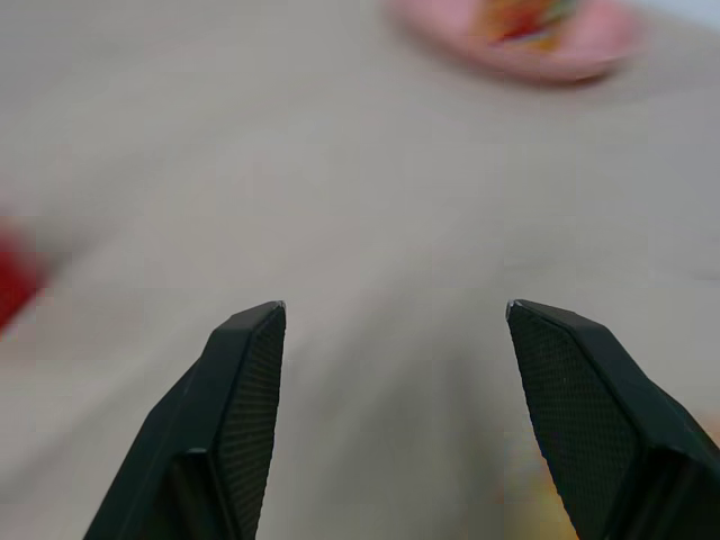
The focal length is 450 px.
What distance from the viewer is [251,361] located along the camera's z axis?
0.073 meters

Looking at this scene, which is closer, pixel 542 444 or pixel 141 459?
pixel 141 459

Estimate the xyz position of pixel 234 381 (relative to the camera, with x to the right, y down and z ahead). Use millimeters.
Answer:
(-18, 17, 67)

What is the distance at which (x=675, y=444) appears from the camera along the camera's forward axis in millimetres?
58

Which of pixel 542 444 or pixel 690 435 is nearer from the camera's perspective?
pixel 690 435

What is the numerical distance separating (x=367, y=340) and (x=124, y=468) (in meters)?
0.103

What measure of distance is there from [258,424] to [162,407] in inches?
0.70

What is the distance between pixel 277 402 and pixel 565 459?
0.055 m

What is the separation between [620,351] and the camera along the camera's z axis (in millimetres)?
72

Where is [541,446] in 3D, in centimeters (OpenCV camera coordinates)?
(3.8, 3.5, 8.9)

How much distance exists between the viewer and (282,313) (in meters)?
0.097

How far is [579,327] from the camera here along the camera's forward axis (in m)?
0.077

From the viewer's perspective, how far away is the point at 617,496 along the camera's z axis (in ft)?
0.207

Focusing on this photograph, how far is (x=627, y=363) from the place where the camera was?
6.9cm

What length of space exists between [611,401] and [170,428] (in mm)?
63

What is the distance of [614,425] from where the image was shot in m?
0.063

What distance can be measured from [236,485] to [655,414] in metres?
0.061

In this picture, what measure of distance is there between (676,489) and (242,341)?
66 millimetres

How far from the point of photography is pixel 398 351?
0.153 meters

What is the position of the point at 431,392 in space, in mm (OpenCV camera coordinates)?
(25, 39, 143)
